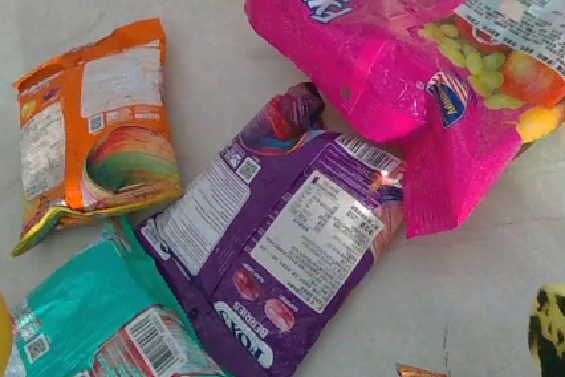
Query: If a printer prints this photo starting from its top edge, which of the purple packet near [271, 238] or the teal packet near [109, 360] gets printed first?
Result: the purple packet
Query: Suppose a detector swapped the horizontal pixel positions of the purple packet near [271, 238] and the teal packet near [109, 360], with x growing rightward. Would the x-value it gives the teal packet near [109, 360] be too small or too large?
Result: too large
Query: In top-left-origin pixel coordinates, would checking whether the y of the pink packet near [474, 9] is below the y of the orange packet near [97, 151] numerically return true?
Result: yes
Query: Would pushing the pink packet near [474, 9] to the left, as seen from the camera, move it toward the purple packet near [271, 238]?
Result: yes
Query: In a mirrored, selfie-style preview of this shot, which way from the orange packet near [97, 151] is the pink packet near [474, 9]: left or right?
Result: left
